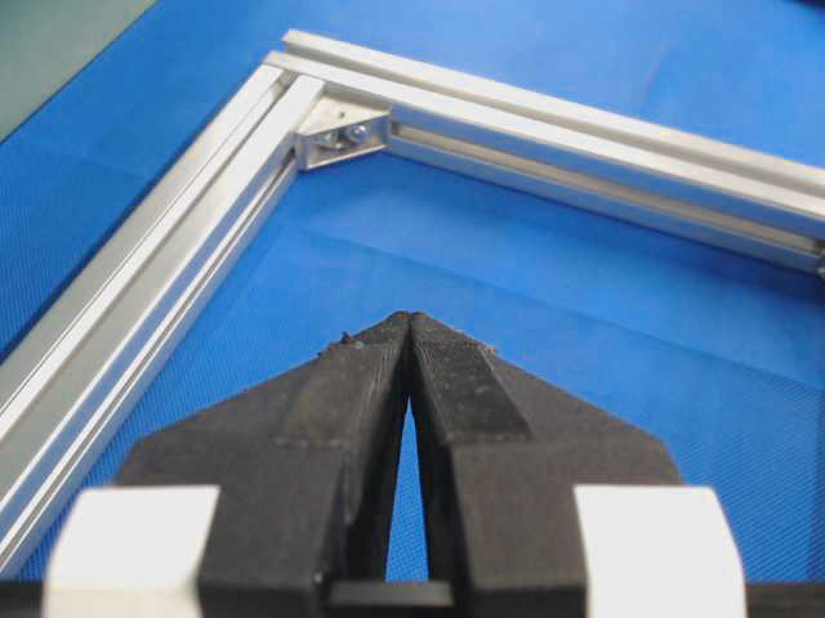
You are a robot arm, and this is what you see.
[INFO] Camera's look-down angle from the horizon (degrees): 51
